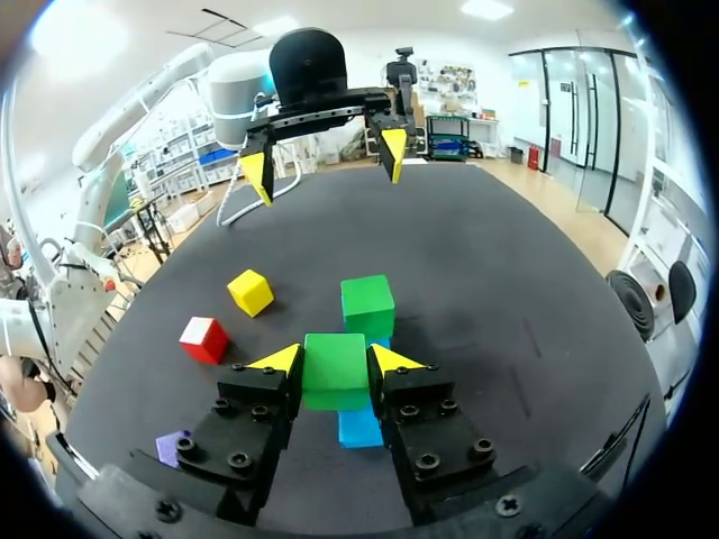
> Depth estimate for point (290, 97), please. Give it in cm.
Somewhere near 18.4 cm.
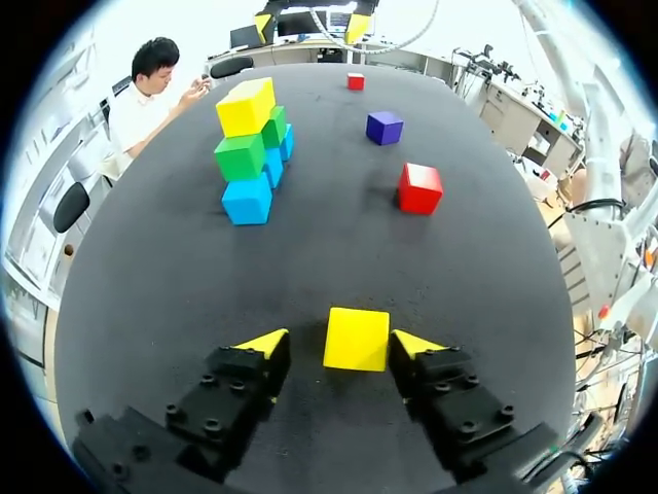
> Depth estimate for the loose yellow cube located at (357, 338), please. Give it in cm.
Somewhere near 10.1 cm.
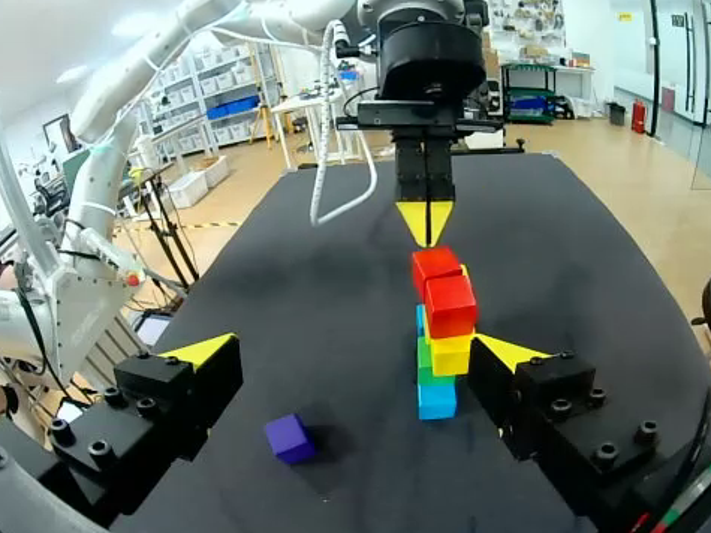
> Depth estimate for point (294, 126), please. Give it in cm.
Somewhere near 390.9 cm.
